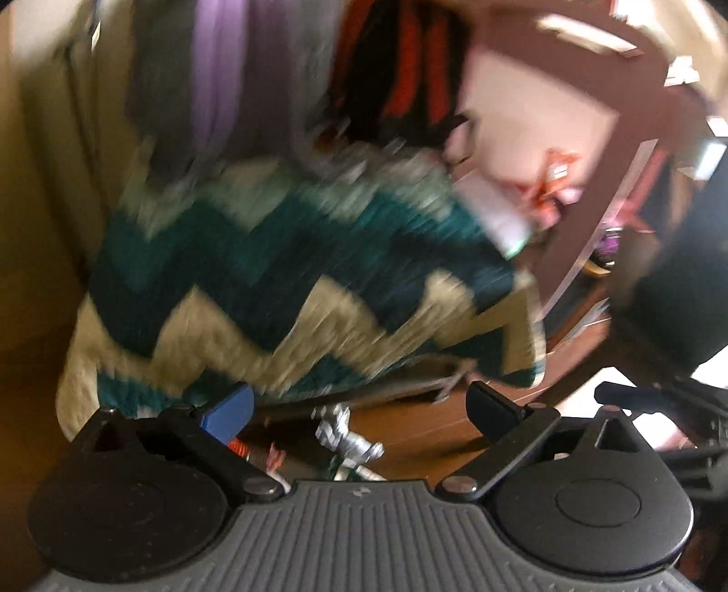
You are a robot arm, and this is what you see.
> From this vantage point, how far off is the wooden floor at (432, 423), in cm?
67.4 cm
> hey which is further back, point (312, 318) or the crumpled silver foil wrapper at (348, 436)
the crumpled silver foil wrapper at (348, 436)
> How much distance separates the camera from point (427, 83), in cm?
54.1 cm
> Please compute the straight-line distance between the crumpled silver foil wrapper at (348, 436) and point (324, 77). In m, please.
0.623 m
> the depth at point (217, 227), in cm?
42.0 cm
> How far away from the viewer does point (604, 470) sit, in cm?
5.4 cm
